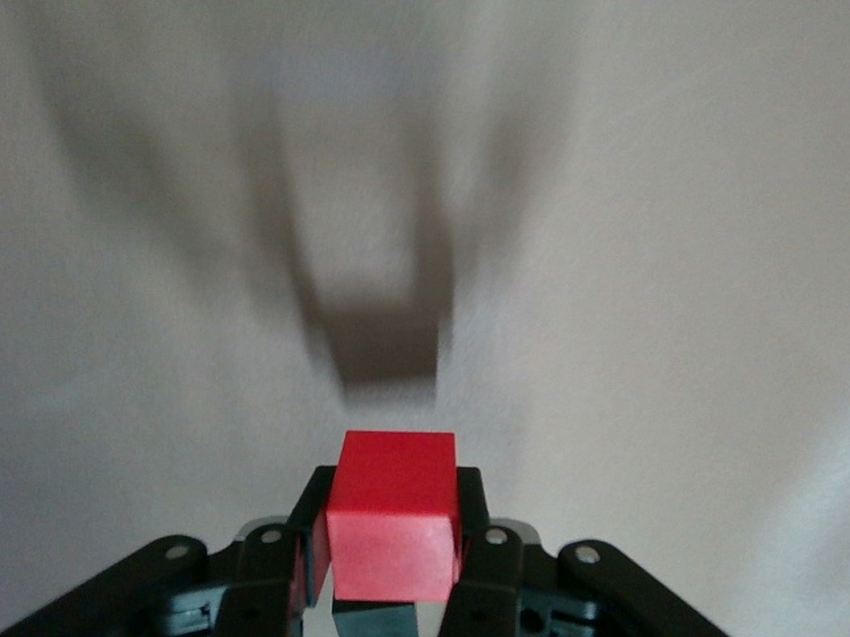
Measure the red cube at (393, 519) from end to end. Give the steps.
Real size ≈ 4.6 cm
Opposite edges: (393, 433), (393, 600)
Size in pixels = 600 − 433 = 167 px
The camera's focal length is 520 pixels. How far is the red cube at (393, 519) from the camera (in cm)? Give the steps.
Depth = focal length × real size ÷ size in pixels = 520 × 4.6 ÷ 167 = 14.3 cm
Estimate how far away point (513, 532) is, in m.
0.12
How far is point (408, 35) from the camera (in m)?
0.14
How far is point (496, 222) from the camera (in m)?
0.16
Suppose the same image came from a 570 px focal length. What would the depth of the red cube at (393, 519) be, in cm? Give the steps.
Depth = focal length × real size ÷ size in pixels = 570 × 4.6 ÷ 167 = 15.7 cm
